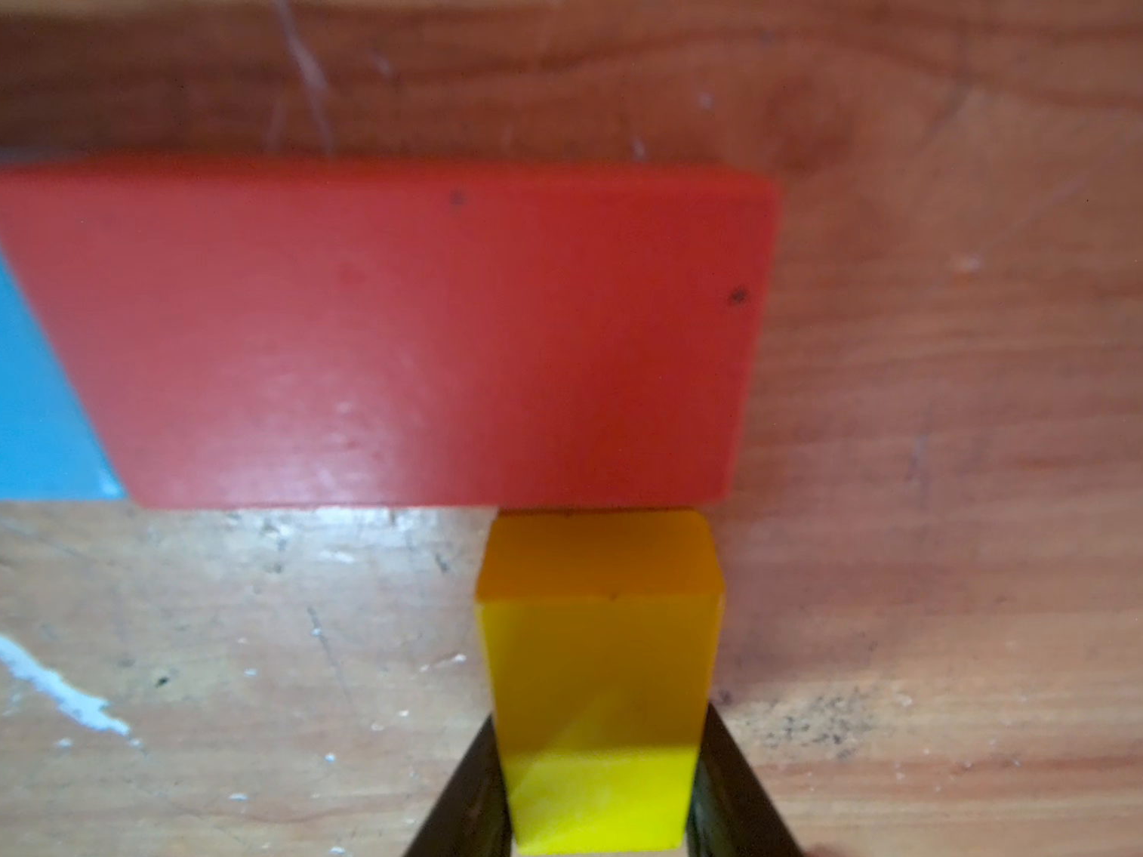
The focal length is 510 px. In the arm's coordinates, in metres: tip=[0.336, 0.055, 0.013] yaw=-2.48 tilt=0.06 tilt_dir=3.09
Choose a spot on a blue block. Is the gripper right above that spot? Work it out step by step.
Blue block: pixel (22, 436)
Going straight down, the gripper lands at: (607, 732)
Offset right in the image: about -0.055 m
Offset up in the image: about 0.067 m
Image right, in the arm's axes = (cos(yaw), sin(yaw)) = (cos(-2.48), sin(-2.48)) = (-0.789, -0.614)
Image up, in the arm's axes = (-sin(yaw), cos(yaw)) = (0.614, -0.789)
Move = offset right * image right + offset up * image up = -0.055 * (-0.789, -0.614) + 0.067 * (0.614, -0.789) = (0.085, -0.019) m
Goal = tip + move = (0.336, 0.055) + (0.085, -0.019) = (0.421, 0.036) m
Distance to move = sqrt(0.085^2 + (-0.019)^2) = 0.087 m
Lined up (within 0.02 m)? 0.087 >= 0.02, so no
